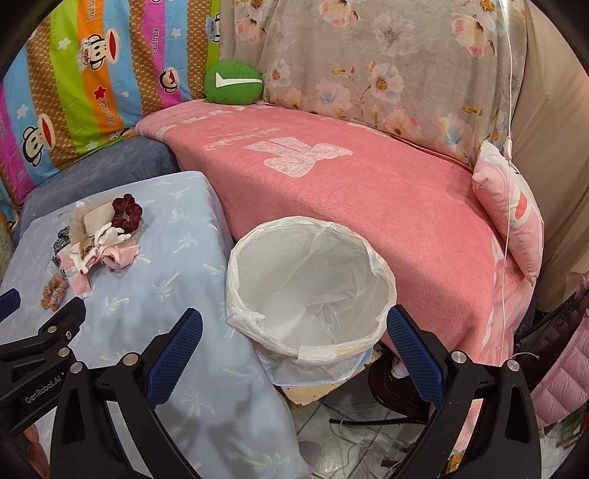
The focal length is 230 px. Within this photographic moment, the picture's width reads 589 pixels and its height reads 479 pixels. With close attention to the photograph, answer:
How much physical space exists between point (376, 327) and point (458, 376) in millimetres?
220

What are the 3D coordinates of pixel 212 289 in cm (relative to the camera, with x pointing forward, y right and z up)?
(29.8, -11.6, -5.7)

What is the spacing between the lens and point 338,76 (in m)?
0.797

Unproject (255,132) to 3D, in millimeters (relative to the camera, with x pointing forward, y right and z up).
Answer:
(682, -136, 384)

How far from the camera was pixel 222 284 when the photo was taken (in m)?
0.306

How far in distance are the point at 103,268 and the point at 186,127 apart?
654 mm

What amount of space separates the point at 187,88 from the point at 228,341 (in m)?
1.316

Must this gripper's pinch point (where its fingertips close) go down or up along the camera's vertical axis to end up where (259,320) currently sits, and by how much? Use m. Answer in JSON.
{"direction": "down", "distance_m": 0.050}

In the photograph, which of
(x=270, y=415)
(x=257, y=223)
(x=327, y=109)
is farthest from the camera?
(x=327, y=109)

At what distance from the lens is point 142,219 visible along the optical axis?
388 mm

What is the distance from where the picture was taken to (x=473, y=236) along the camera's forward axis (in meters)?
0.395

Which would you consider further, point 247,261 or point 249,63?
point 249,63

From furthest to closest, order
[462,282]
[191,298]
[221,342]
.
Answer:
[462,282] → [191,298] → [221,342]

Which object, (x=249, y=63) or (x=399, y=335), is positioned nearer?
(x=399, y=335)

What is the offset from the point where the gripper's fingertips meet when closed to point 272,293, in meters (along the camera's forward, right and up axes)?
(0.361, -0.052, -0.062)

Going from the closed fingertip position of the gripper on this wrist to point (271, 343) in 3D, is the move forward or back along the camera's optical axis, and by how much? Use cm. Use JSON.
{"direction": "forward", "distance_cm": 10.6}

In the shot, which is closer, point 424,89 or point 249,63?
point 424,89

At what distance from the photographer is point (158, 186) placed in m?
0.483

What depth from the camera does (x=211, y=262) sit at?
333 mm

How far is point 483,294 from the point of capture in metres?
0.291

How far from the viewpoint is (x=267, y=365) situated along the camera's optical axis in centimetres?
27.0

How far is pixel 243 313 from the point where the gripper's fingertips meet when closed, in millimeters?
148

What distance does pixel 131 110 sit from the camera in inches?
29.44

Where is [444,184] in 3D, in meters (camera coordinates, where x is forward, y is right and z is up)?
(0.549, 0.434, 0.187)

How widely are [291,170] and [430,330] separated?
436 mm

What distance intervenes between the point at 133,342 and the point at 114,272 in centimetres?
14.0

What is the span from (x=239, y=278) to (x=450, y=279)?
334 millimetres
